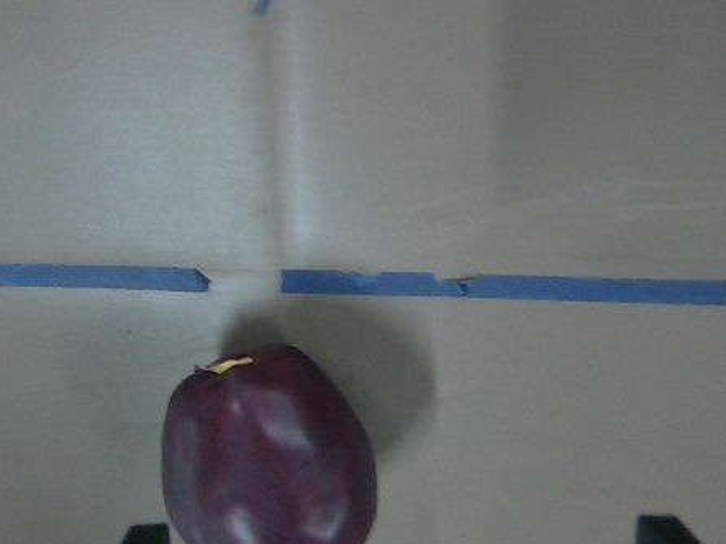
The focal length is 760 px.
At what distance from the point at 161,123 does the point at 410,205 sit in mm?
95

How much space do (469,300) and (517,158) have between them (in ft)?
0.188

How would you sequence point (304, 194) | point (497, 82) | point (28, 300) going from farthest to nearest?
point (28, 300) > point (304, 194) > point (497, 82)

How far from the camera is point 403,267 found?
0.287m

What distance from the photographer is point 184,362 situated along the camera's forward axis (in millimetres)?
313

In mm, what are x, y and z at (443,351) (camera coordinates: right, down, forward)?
(31, 31, 300)

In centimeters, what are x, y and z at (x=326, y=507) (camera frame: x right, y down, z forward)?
(-1.3, 8.2, 26.8)

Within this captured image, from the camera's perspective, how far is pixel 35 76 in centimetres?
27.2

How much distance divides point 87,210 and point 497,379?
17.2 cm

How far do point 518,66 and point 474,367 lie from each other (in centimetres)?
11.6

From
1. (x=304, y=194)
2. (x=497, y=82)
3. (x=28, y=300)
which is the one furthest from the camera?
(x=28, y=300)

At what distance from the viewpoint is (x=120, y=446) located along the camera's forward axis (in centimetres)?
33.2

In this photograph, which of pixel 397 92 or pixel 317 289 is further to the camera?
pixel 317 289

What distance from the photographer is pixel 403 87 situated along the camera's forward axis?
262 mm

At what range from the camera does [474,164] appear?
27.0cm

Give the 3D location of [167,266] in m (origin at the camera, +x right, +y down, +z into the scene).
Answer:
(-0.076, -0.002, 0.296)

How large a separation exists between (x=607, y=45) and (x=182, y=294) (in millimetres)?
180

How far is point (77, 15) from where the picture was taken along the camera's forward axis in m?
0.263

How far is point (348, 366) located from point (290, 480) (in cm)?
5.8

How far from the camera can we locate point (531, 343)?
0.968 feet

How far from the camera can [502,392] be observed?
0.305 m

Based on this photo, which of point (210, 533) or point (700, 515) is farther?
point (700, 515)

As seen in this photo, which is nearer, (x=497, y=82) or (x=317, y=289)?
(x=497, y=82)
